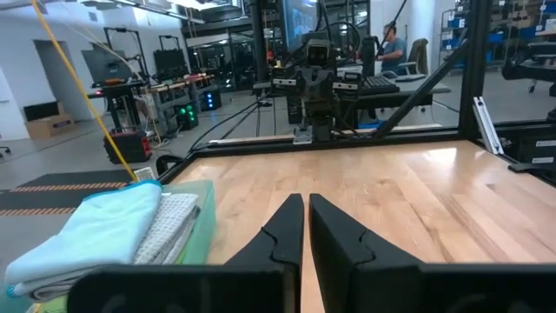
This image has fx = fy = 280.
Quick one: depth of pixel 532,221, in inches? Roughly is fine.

Relative to the camera, pixel 532,221 sits at a depth of 15 inches.

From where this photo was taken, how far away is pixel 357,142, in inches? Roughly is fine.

The camera sees pixel 357,142 at a depth of 29 inches.

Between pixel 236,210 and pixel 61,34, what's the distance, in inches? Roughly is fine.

Pixel 236,210 and pixel 61,34 are 231 inches apart.

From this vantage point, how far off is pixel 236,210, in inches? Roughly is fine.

The image puts pixel 236,210 at a depth of 20 inches.

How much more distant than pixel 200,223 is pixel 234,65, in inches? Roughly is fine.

The depth of pixel 234,65 exceeds that of pixel 200,223 by 185 inches.

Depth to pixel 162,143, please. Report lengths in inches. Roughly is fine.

Seen from the camera, pixel 162,143 lies at a depth of 158 inches.

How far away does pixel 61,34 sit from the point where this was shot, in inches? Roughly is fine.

Looking through the camera, pixel 61,34 is about 182 inches away.

